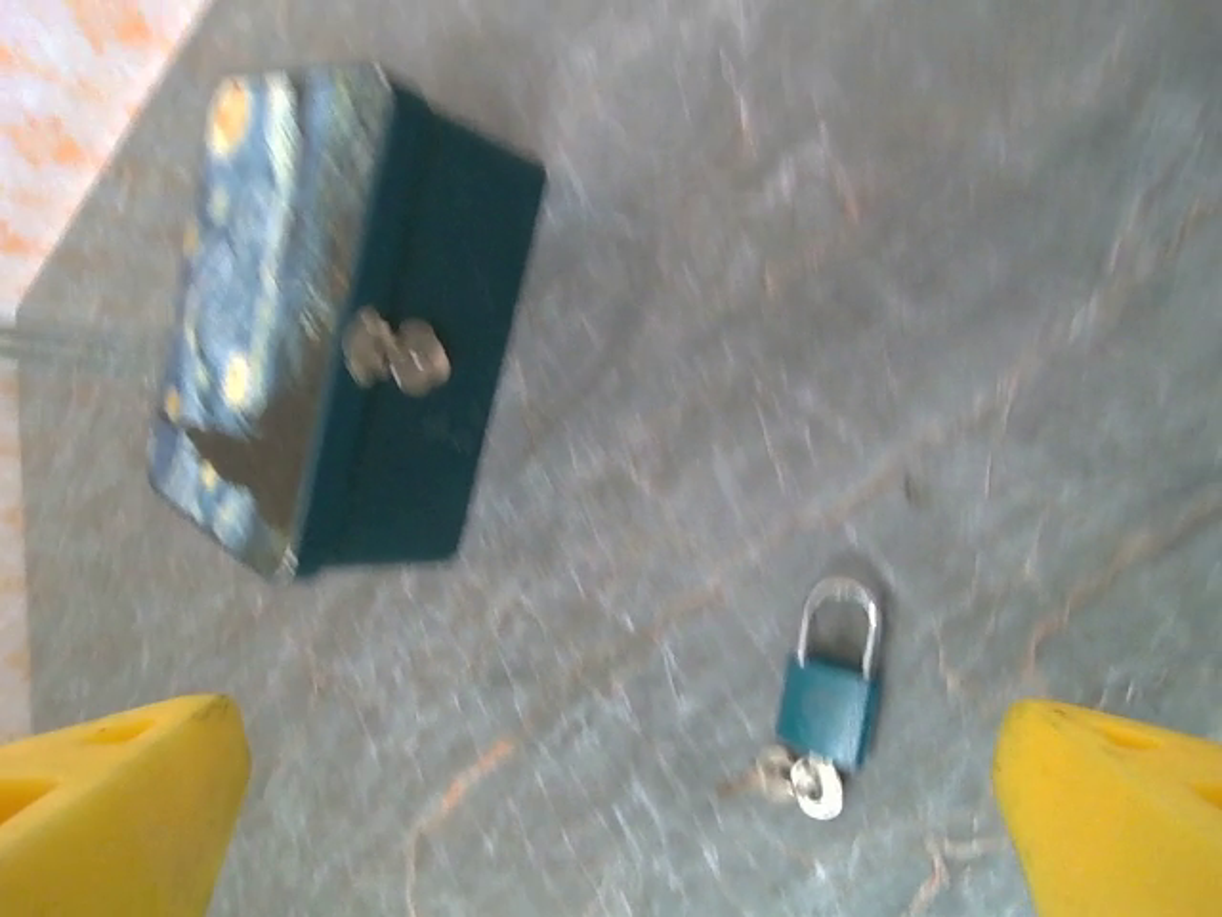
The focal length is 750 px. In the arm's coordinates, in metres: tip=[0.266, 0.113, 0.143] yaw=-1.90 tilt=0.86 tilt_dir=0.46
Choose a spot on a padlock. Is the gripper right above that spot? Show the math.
Padlock: pixel (833, 707)
Where the gripper would land: (934, 629)
Gap right in the image ≈ -0.025 m
Gap up in the image ≈ -0.021 m
Image right, in the arm's axes = (cos(yaw), sin(yaw)) = (cos(-1.90), sin(-1.90)) = (-0.323, -0.946)
Image up, in the arm's axes = (-sin(yaw), cos(yaw)) = (0.946, -0.323)
Move = gap right × image right + gap up × image up = -0.025 × (-0.323, -0.946) + (-0.021) × (0.946, -0.323) = (-0.012, 0.030) m
Target = tip + move = (0.266, 0.113) + (-0.012, 0.030) = (0.254, 0.143) m
Length of the move = √((-0.012)² + 0.030²) = 0.032 m
Lined up (within 0.02 m)? 0.032 ≥ 0.02, so no
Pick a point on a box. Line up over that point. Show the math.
Box: pixel (287, 325)
Where the gripper would land: (934, 629)
Gap right in the image ≈ -0.186 m
Gap up in the image ≈ 0.095 m
Image right, in the arm's axes = (cos(yaw), sin(yaw)) = (cos(-1.90), sin(-1.90)) = (-0.323, -0.946)
Image up, in the arm's axes = (-sin(yaw), cos(yaw)) = (0.946, -0.323)
Move = gap right × image right + gap up × image up = -0.186 × (-0.323, -0.946) + 0.095 × (0.946, -0.323) = (0.150, 0.145) m
Target = tip + move = (0.266, 0.113) + (0.150, 0.145) = (0.416, 0.258) m
Length of the move = √(0.150² + 0.145²) = 0.209 m
Lined up already (within 0.02 m)? 0.209 ≥ 0.02, so no
